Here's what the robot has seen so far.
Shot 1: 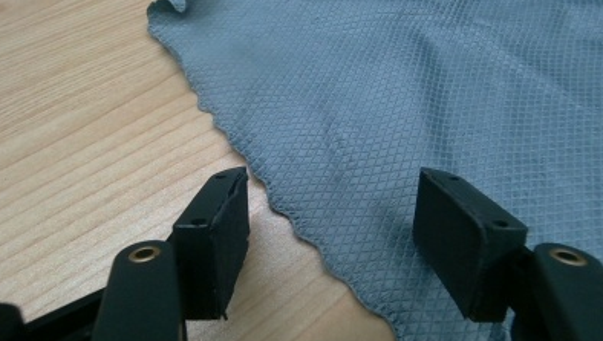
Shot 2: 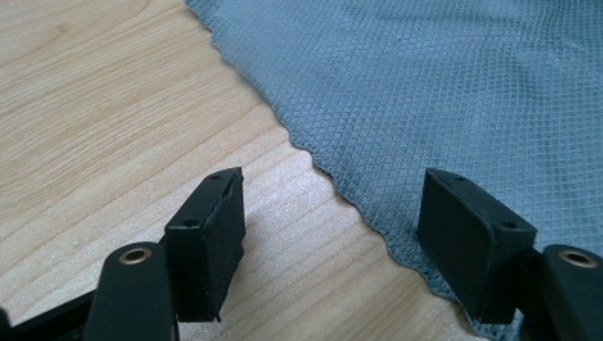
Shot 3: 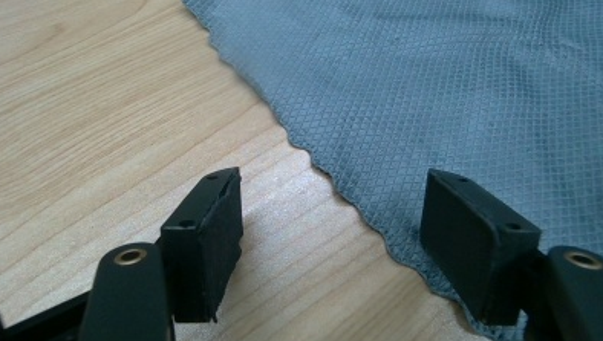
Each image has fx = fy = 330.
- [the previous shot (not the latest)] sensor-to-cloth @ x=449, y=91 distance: 14 cm
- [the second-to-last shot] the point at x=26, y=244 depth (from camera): 10 cm
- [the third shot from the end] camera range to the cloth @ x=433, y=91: 14 cm
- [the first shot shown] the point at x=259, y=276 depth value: 10 cm
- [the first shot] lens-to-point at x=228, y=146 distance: 13 cm
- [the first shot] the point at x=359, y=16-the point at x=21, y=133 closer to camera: the point at x=21, y=133
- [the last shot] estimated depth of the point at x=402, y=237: 11 cm
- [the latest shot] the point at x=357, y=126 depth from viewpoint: 13 cm
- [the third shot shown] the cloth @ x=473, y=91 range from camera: 14 cm
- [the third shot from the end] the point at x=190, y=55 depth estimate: 15 cm
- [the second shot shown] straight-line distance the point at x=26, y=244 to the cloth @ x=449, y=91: 16 cm
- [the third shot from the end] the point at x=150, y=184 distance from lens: 12 cm
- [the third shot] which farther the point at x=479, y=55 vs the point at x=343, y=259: the point at x=479, y=55
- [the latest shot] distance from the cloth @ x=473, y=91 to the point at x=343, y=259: 9 cm
